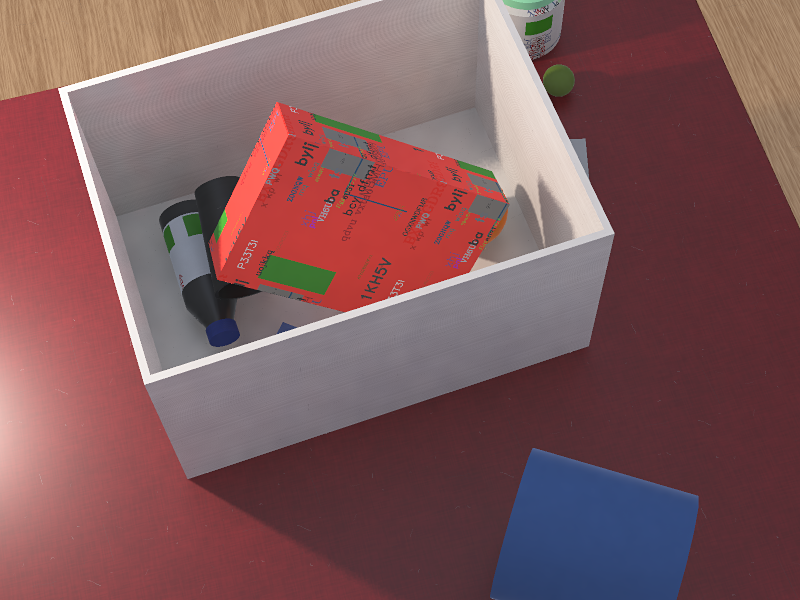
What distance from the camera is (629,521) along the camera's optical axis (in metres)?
0.928

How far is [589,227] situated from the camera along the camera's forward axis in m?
1.216

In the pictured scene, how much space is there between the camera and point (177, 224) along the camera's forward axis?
1379mm

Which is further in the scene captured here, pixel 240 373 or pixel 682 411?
pixel 682 411

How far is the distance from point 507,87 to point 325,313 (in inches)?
10.98

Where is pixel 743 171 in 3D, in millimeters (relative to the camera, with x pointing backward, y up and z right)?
(-1454, 131, 350)

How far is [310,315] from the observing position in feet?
4.553

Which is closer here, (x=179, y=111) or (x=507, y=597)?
(x=507, y=597)

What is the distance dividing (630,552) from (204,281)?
573 millimetres

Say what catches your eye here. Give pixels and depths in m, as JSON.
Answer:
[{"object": "ball", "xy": [558, 80], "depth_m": 1.473}, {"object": "box", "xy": [350, 215], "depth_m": 1.243}]

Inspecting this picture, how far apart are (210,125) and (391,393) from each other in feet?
1.021

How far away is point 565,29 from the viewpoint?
1539 millimetres

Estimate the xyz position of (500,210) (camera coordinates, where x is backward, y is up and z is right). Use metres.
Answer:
(-1.279, 0.080, 0.090)

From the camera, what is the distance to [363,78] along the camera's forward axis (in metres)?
1.381

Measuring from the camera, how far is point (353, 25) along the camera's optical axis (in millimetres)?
1304

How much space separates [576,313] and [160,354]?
0.401 metres

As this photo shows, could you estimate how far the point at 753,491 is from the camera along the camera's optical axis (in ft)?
4.267

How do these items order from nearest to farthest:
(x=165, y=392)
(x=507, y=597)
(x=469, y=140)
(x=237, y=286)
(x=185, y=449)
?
(x=507, y=597), (x=165, y=392), (x=185, y=449), (x=237, y=286), (x=469, y=140)
